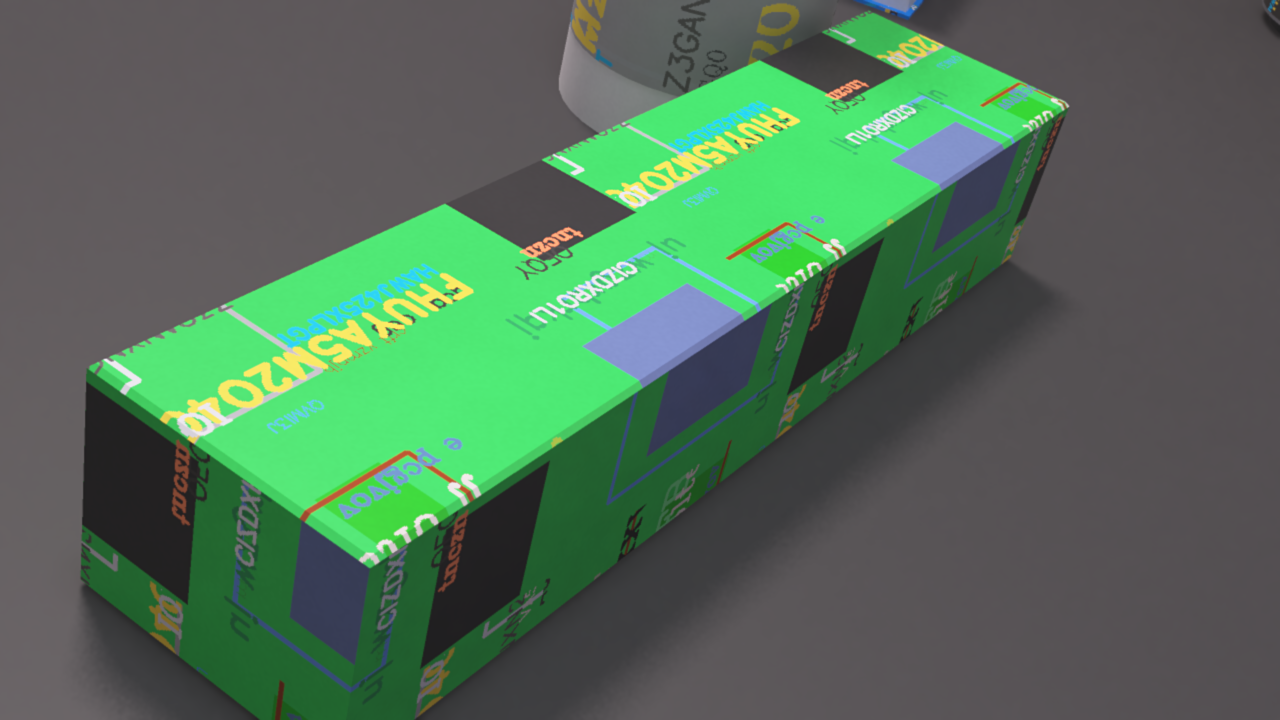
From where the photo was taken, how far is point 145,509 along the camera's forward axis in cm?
21.5

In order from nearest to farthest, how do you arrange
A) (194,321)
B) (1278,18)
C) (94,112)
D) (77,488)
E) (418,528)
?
(418,528), (194,321), (77,488), (94,112), (1278,18)

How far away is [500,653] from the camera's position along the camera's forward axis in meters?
0.237

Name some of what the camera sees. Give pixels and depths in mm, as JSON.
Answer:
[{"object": "box", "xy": [540, 370], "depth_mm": 229}]

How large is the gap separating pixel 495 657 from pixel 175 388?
5.9 cm

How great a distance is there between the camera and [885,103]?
0.321 meters

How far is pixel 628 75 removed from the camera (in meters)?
0.358

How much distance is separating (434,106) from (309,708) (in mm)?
181

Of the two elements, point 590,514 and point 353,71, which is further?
point 353,71

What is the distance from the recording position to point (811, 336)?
279 millimetres

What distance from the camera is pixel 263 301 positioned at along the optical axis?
0.229m

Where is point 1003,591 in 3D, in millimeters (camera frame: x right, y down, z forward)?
(57, 37, 271)

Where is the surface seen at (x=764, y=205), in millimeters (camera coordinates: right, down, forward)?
(20, -25, 279)

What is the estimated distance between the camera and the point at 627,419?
0.233 m

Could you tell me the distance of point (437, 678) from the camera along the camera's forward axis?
0.731 ft

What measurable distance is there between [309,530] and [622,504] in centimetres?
6.1

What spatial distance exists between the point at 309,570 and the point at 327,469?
0.012 m
